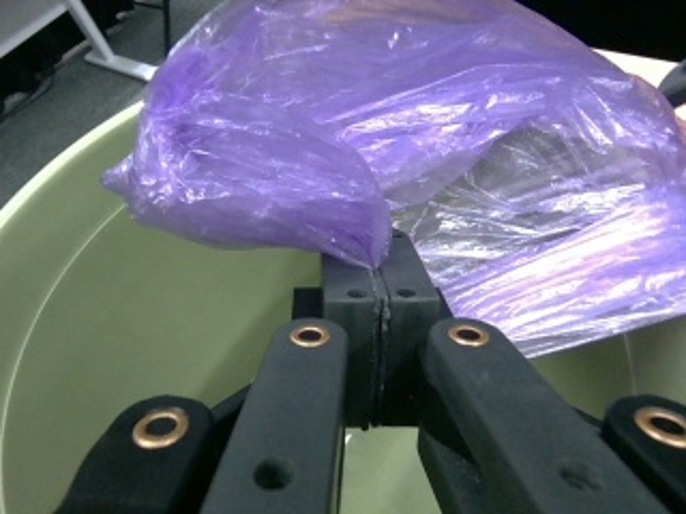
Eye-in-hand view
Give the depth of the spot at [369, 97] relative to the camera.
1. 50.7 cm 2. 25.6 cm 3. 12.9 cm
3.
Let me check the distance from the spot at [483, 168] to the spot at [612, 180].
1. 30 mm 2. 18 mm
1.
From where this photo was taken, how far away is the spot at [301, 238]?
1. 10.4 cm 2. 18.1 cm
1.
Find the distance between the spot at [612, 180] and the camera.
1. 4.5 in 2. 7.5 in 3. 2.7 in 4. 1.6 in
1.
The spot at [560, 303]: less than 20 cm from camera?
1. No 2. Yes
2.
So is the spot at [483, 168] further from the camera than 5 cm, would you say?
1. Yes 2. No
1.
